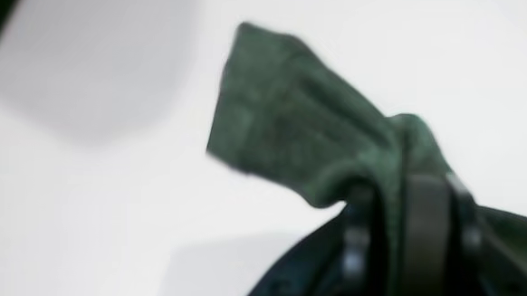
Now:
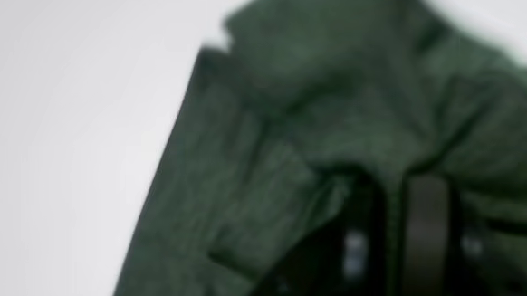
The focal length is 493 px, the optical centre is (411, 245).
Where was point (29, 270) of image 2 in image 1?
out of view
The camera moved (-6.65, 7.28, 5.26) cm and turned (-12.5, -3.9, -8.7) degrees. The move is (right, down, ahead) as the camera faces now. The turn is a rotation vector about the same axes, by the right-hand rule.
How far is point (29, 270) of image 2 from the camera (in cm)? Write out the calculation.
Same point in image 1: out of view, so can't triangulate
Depth: about 10.9 cm
